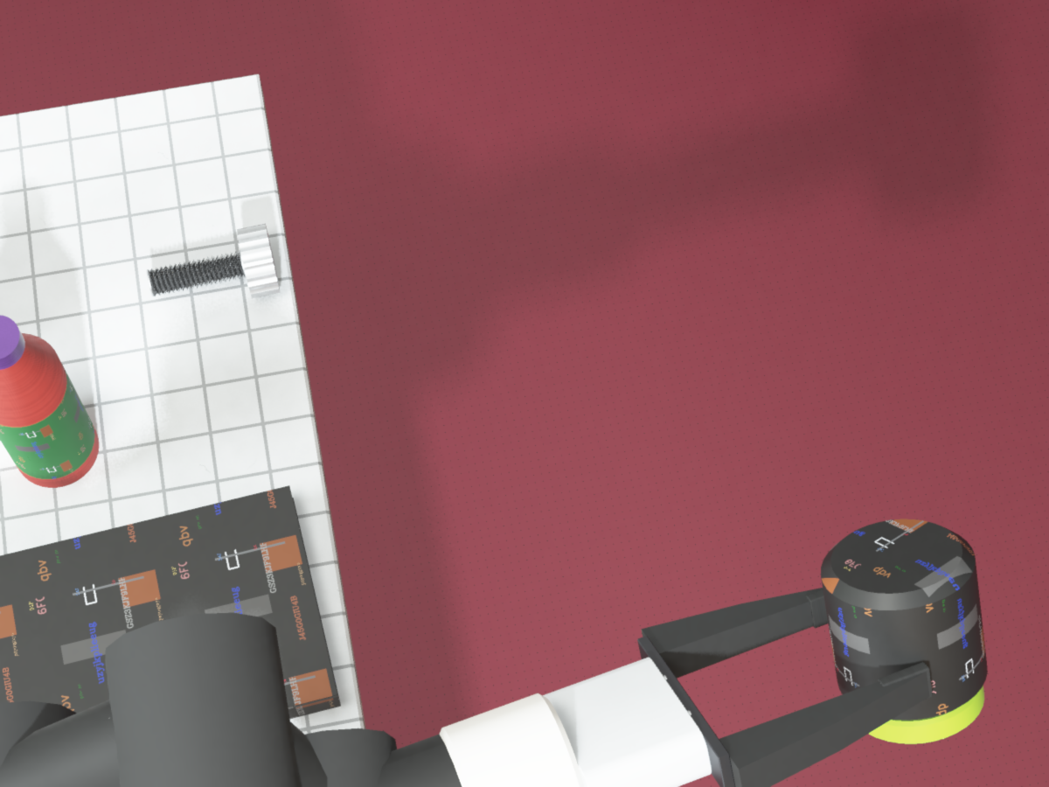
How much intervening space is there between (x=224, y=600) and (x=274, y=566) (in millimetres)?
38

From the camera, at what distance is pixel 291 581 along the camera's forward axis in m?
1.25

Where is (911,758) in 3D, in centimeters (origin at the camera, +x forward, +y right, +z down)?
(197.4, 38.7, 36.5)

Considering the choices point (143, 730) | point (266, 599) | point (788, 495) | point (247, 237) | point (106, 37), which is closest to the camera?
point (143, 730)

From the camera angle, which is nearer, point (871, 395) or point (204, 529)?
point (204, 529)

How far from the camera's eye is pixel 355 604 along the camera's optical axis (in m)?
2.05

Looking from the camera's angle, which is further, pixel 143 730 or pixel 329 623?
pixel 329 623

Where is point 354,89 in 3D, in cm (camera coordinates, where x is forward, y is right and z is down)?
(231.2, -19.9, -35.6)

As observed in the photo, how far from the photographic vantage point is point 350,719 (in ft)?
4.04

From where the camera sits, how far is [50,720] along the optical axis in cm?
100.2

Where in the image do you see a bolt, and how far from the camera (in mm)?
[245, 264], 1315 mm

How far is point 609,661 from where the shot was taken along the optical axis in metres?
2.02

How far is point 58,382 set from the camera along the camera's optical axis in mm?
1201

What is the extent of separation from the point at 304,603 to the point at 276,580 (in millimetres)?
24

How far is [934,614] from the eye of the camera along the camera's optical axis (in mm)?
990

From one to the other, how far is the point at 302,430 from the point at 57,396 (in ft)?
0.58

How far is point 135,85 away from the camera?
2.32 m

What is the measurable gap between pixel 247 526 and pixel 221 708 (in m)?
0.35
